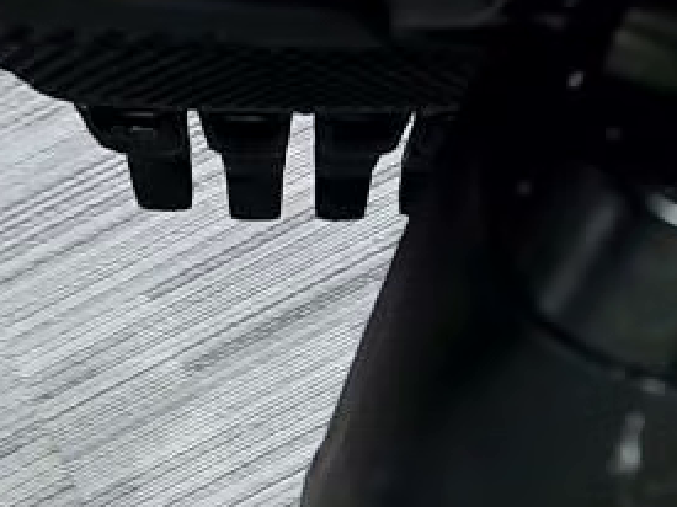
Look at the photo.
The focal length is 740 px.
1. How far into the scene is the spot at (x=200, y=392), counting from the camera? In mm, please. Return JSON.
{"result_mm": 611}
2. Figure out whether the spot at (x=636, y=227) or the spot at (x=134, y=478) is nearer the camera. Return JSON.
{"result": "spot at (x=636, y=227)"}
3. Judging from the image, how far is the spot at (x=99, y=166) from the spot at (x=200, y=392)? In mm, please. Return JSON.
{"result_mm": 217}
